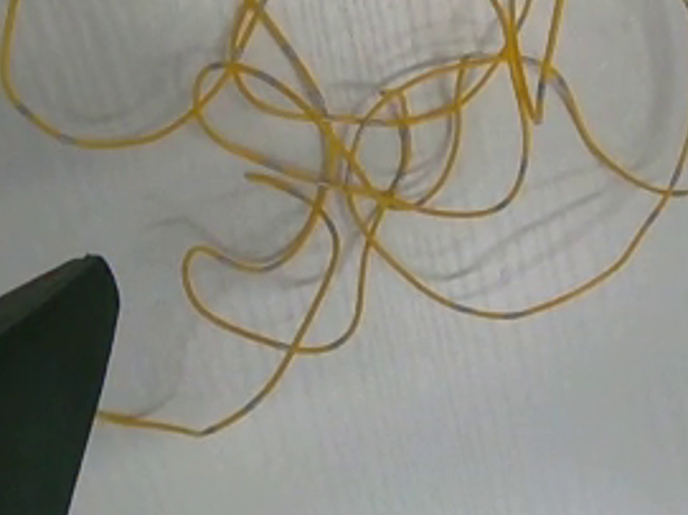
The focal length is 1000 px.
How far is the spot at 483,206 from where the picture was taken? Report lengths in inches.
10 inches

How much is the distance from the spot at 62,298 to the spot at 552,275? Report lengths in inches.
6 inches

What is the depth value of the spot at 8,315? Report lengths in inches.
5 inches

